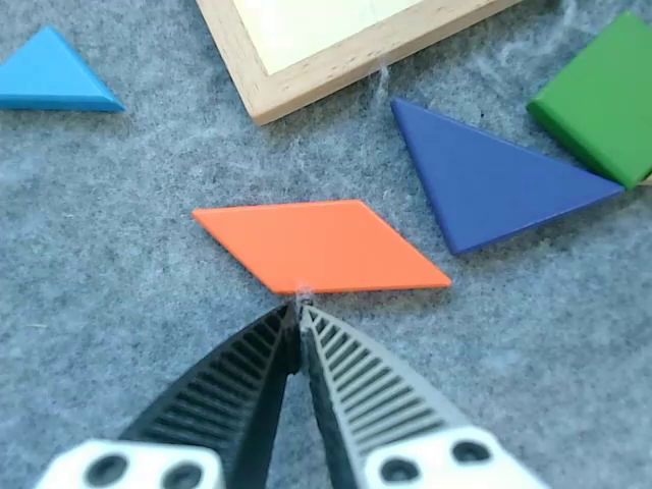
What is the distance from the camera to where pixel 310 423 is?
0.421ft

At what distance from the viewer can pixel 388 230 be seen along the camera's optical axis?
0.124 meters

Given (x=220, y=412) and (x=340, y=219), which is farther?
(x=340, y=219)

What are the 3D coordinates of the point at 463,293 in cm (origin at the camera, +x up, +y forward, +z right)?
(-1.4, 13.0, 3.8)

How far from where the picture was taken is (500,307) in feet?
0.422

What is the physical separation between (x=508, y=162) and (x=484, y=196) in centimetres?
1.1

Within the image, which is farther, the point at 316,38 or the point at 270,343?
the point at 316,38

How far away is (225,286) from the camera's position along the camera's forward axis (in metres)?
0.137

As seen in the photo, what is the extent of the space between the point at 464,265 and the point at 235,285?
6.6 cm

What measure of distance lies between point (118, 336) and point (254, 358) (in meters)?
0.059

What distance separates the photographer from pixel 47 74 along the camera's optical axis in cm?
13.7

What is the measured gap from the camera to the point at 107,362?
13.9cm

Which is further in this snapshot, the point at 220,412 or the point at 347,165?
the point at 347,165

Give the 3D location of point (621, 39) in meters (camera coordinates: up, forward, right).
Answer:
(0.054, 0.121, 0.078)

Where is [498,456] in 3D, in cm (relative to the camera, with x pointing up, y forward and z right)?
(-3.2, 7.0, 2.6)

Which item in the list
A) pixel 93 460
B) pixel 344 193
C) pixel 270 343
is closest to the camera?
pixel 93 460

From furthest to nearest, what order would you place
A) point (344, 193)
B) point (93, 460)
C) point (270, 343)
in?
point (344, 193)
point (270, 343)
point (93, 460)

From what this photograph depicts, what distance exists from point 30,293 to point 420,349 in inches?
4.72

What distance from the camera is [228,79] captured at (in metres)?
0.141

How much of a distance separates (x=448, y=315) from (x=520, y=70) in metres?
0.073

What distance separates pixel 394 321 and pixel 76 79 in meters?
0.117

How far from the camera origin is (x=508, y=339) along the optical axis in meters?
0.128

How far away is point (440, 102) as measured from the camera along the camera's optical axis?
13.4 centimetres
